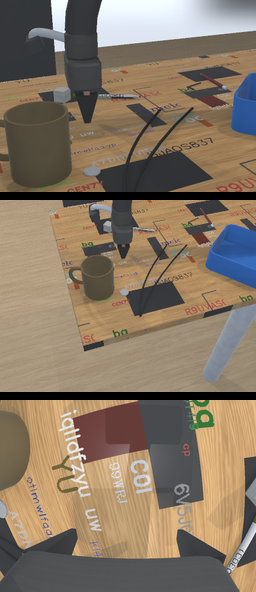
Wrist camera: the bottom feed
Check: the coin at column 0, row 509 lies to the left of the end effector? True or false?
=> True
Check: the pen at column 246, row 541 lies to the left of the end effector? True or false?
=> False
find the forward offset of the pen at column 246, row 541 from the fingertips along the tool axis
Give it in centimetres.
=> About 1.9 centimetres
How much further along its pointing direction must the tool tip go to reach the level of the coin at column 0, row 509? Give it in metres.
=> About 0.021 metres
